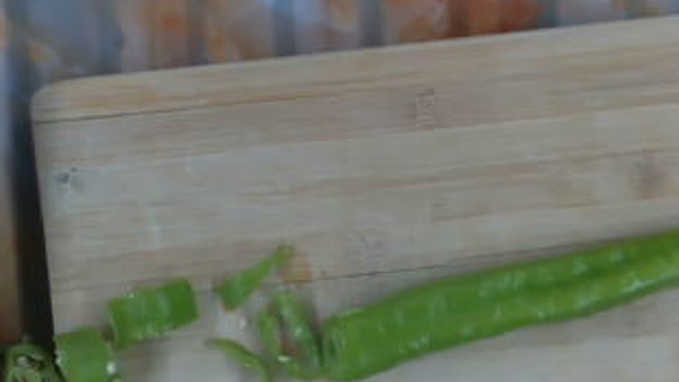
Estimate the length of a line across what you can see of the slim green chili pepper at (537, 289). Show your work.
Physical size ≈ 2.5 cm
Edges: (530, 263), (546, 322)
Size in pixels = sqrt((546 - 530)^2 + (322 - 263)^2) = 61 px
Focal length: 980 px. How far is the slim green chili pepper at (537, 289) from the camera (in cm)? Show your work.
Depth = focal length * physical size / size in pixels = 980 * 2.5 / 61 = 40.2 cm
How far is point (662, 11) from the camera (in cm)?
45.0
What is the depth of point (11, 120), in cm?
44.5
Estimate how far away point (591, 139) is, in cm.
43.2
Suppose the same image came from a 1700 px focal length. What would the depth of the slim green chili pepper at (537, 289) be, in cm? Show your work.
Depth = focal length * physical size / size in pixels = 1700 * 2.5 / 61 = 69.7 cm
